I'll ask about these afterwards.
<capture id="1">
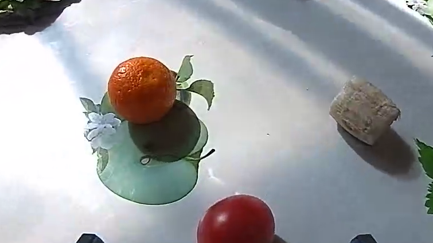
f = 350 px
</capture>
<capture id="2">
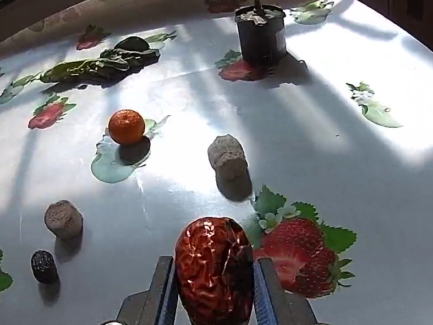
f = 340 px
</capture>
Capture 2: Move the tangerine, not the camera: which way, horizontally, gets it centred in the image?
right
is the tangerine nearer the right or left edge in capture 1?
left
